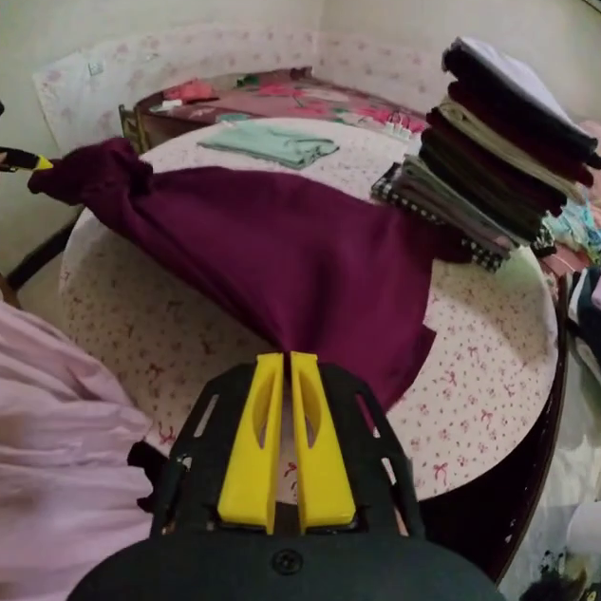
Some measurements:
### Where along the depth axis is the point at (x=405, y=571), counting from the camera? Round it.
roughly 0.03 m

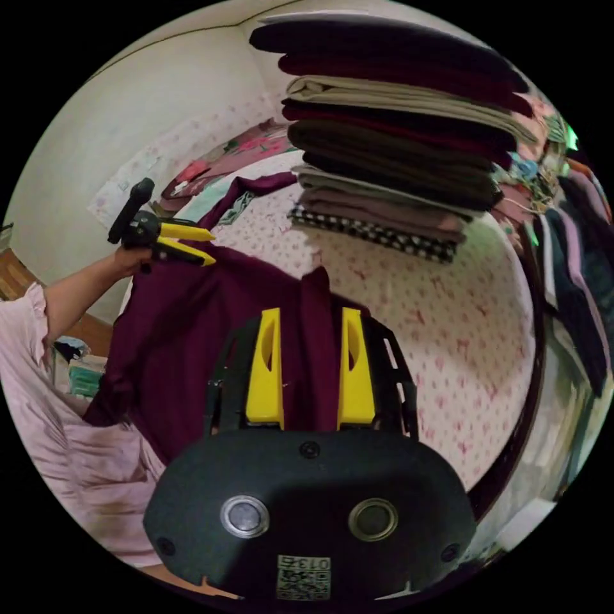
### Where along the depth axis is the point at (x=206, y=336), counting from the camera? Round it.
roughly 0.30 m

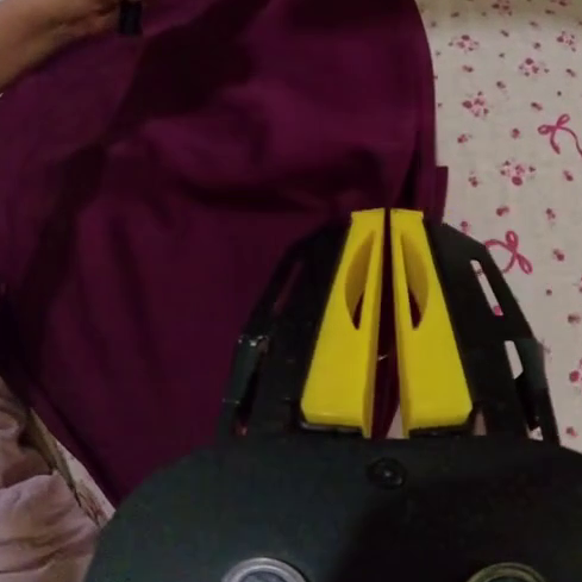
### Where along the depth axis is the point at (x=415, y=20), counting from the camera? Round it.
roughly 0.16 m

